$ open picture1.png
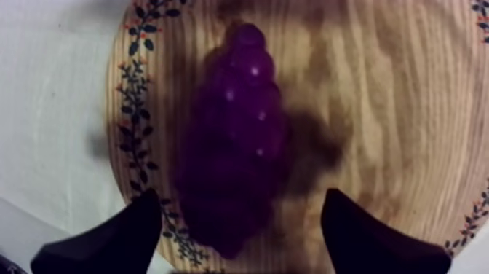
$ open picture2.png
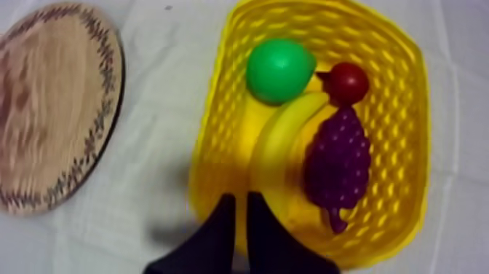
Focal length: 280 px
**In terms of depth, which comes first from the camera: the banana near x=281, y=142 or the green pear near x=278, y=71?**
The green pear

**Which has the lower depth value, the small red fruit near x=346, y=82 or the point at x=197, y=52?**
The small red fruit near x=346, y=82

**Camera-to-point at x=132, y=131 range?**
292 millimeters

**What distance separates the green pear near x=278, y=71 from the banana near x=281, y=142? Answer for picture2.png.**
70 millimeters

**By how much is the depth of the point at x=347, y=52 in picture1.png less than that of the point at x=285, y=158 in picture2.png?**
115 millimeters

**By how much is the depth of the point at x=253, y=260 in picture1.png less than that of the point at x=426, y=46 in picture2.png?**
150 millimeters

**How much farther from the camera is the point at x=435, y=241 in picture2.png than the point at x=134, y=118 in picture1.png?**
118 millimeters

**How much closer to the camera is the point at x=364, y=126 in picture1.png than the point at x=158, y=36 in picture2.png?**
153 millimeters

